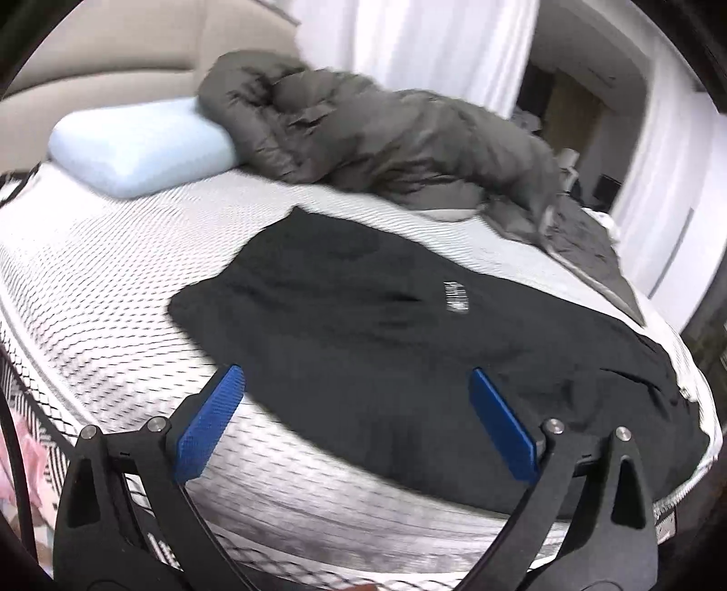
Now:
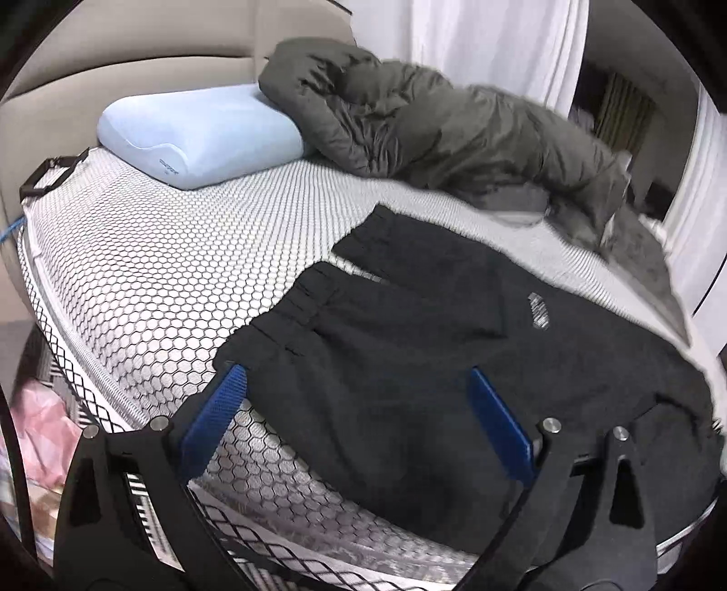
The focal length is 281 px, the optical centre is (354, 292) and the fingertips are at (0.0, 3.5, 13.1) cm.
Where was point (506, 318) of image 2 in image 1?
[421, 304]
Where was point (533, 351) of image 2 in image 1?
[457, 333]
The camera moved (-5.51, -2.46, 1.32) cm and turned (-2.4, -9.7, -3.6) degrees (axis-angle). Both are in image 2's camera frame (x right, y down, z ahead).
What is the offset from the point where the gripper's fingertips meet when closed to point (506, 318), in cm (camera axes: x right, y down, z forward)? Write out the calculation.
In image 1: (421, 304)
Lens distortion: too large to triangulate
Depth ≈ 30.5 cm
Right of the camera ≈ 18.5 cm
Down from the camera ≈ 3.1 cm
Offset = (right, down, depth) − fingertips = (18.5, 3.1, 30.5) − (0.0, 3.5, 13.1) = (18.5, -0.4, 17.4) cm
If I closed now, would that point be between the fingertips? no
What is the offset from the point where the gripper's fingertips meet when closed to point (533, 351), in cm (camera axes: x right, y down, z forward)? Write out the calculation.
In image 1: (457, 333)
Lens distortion: too large to triangulate
Depth ≈ 26.9 cm
Right of the camera ≈ 20.5 cm
Down from the camera ≈ 6.7 cm
Offset = (right, down, depth) − fingertips = (20.5, 6.7, 26.9) − (0.0, 3.5, 13.1) = (20.5, 3.2, 13.8) cm
If I closed now, would that point be between the fingertips? no
